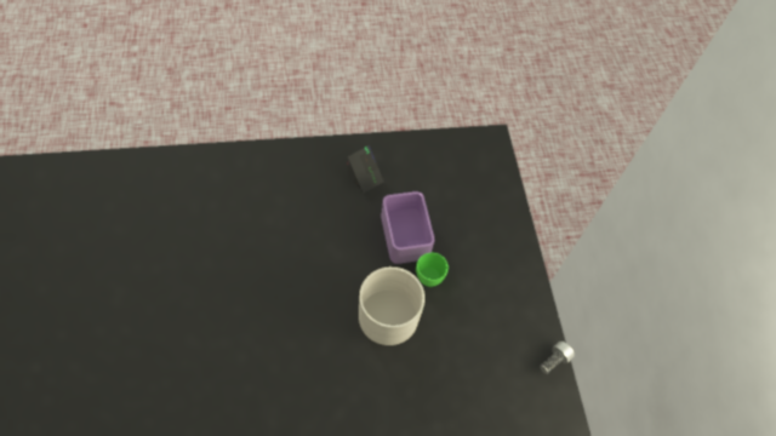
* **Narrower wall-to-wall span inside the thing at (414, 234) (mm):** 61 millimetres
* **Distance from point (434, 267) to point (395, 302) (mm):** 87 millimetres
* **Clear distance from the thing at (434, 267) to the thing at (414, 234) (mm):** 9 millimetres
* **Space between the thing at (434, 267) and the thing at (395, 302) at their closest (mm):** 25 millimetres
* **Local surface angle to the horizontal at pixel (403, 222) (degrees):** 0°
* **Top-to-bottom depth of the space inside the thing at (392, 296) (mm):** 76 millimetres
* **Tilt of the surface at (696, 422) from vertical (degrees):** 0°
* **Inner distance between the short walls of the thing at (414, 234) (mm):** 94 millimetres
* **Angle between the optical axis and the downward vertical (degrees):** 30°
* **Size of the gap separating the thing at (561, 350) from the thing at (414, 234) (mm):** 237 millimetres
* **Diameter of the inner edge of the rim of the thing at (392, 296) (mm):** 89 millimetres
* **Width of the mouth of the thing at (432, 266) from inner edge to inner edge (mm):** 45 millimetres
